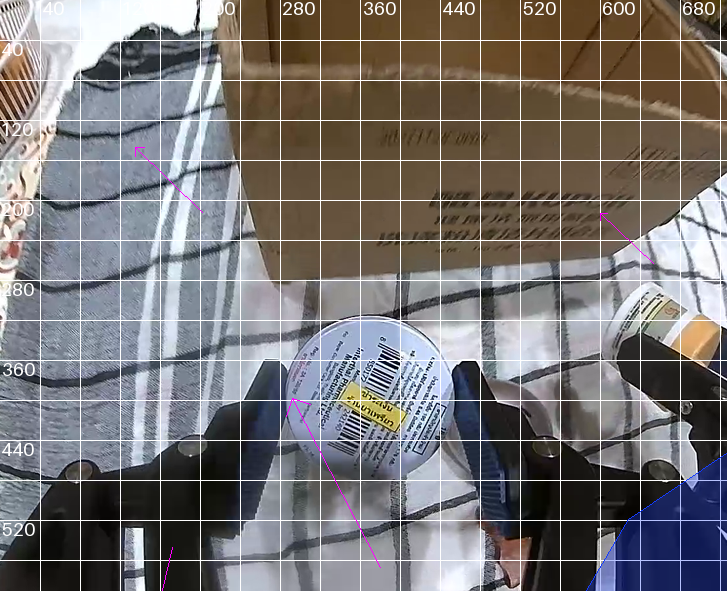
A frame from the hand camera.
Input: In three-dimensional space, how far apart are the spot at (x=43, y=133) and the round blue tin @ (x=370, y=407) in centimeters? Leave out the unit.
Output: 34.5
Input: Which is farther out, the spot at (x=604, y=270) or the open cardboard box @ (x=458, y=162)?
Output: spot at (x=604, y=270)
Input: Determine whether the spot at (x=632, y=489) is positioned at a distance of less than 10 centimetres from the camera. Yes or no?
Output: Yes.
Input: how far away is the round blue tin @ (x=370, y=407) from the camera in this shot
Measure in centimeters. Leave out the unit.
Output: 11.3
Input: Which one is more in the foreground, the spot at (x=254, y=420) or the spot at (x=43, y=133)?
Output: spot at (x=254, y=420)
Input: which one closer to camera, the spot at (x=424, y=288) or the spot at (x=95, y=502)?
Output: spot at (x=95, y=502)
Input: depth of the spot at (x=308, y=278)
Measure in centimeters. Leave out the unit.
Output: 21.7
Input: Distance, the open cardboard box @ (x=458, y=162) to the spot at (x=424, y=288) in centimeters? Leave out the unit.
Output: 11.3
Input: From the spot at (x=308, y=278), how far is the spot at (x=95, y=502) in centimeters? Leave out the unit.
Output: 16.7
